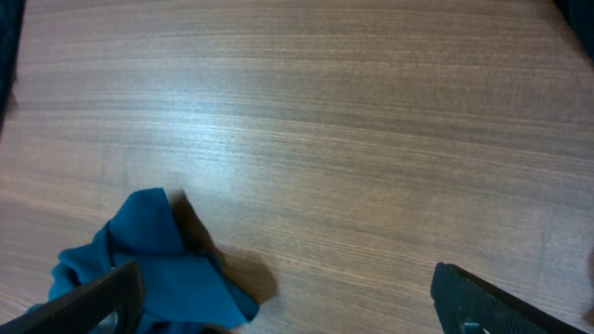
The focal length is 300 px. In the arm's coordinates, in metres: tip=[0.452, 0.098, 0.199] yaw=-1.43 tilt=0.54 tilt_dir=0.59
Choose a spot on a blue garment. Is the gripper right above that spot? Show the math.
Blue garment: at (159, 260)
Going straight down, the gripper lands at: (347, 212)
Gap right in the image ≈ -0.191 m
Gap up in the image ≈ -0.053 m
Image right, in the arm's axes = (cos(yaw), sin(yaw)) = (cos(-1.43), sin(-1.43)) = (0.140, -0.990)
Image up, in the arm's axes = (-sin(yaw), cos(yaw)) = (0.990, 0.140)
Move = gap right × image right + gap up × image up = -0.191 × (0.140, -0.990) + (-0.053) × (0.990, 0.140) = (-0.079, 0.182) m
New position = tip + move = (0.452, 0.098) + (-0.079, 0.182) = (0.373, 0.280) m
Length of the move = √((-0.079)² + 0.182²) = 0.198 m
Lined up (within 0.02 m)? 0.198 ≥ 0.02, so no
